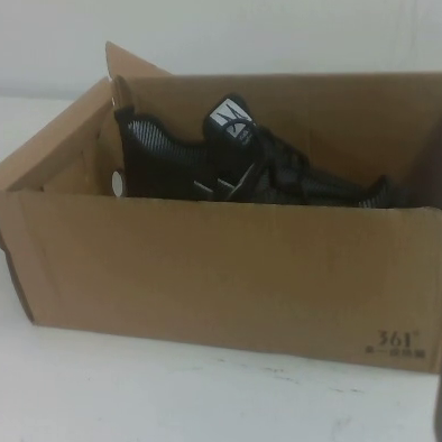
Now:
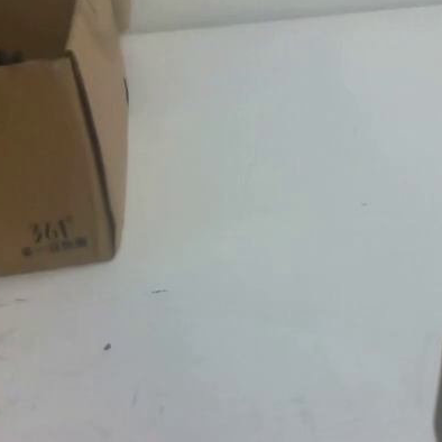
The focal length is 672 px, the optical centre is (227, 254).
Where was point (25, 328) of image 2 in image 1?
[359, 421]
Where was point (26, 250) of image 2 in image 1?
[369, 348]
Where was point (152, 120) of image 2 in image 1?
out of view
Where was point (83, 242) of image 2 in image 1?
[422, 354]
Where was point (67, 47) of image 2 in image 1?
out of view
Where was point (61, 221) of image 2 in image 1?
[407, 333]
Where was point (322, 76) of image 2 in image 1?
out of view
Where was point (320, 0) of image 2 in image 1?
out of view
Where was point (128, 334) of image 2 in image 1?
out of view
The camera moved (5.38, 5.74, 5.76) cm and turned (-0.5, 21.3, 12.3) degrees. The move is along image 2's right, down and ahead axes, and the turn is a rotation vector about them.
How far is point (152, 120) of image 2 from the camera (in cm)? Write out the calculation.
Same point in image 1: out of view, so can't triangulate
Estimated depth ≈ 56.7 cm
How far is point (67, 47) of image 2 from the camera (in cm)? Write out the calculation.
Same point in image 1: out of view, so can't triangulate
Estimated depth ≈ 33.7 cm
